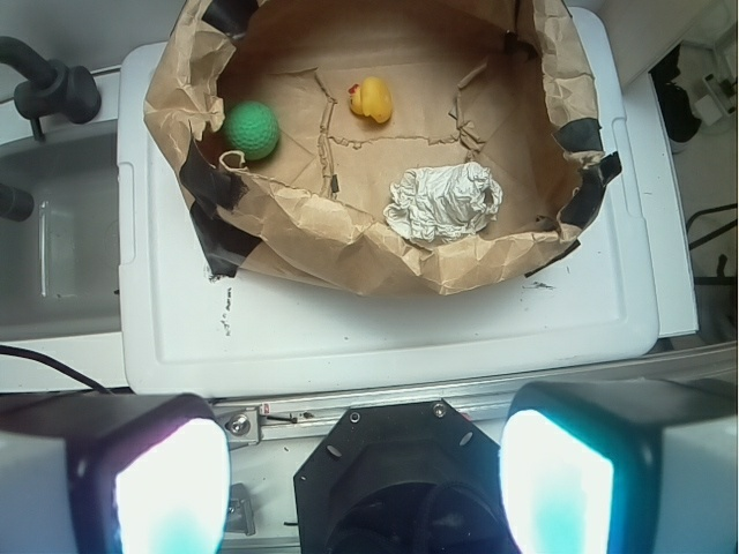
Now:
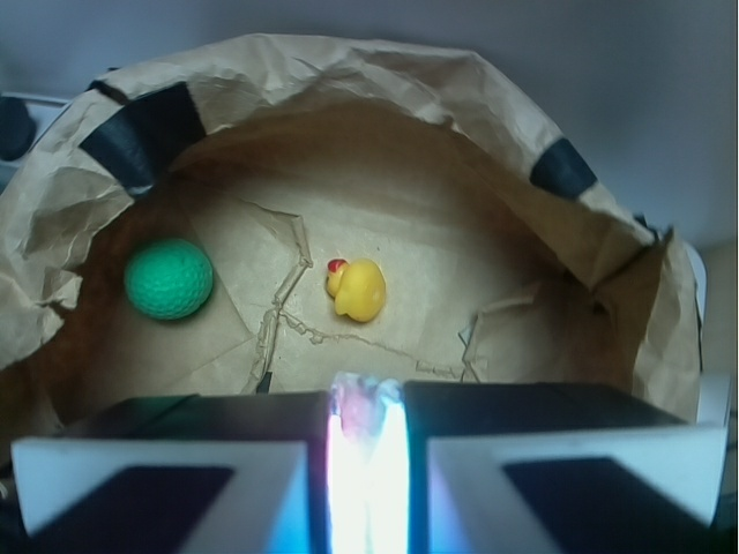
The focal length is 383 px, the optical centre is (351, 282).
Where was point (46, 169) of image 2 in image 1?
[188, 34]
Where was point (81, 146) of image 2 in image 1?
[202, 18]
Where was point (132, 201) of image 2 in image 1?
[234, 49]
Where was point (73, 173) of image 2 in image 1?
[202, 34]
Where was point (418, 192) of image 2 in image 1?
[389, 29]
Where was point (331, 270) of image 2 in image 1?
[352, 93]
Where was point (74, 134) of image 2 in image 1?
[197, 12]
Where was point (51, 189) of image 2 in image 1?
[195, 45]
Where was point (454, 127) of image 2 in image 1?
out of view
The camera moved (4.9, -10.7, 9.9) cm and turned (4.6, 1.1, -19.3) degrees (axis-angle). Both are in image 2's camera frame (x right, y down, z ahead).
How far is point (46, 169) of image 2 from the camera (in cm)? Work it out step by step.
In image 1: (188, 34)
Lens distortion: too large to triangulate
Estimated depth: about 11.0 cm
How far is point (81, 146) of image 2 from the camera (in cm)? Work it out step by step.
In image 1: (202, 18)
Lens distortion: too large to triangulate
Estimated depth: about 11.3 cm
